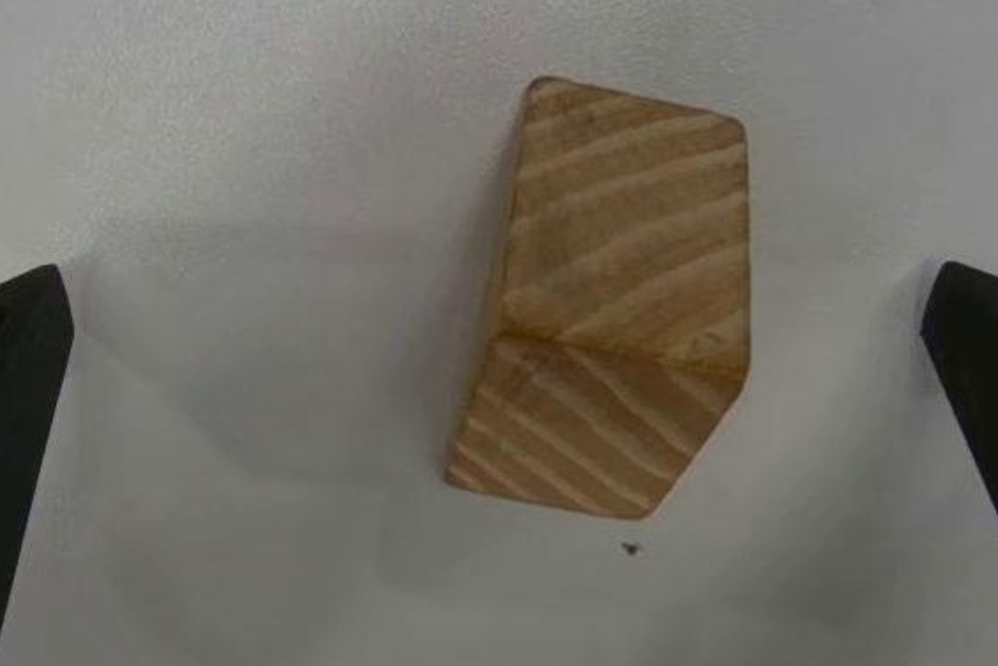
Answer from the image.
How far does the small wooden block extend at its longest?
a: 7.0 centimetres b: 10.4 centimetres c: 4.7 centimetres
c
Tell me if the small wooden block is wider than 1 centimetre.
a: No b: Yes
b
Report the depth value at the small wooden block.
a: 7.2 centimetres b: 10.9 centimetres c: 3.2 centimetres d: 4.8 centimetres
b
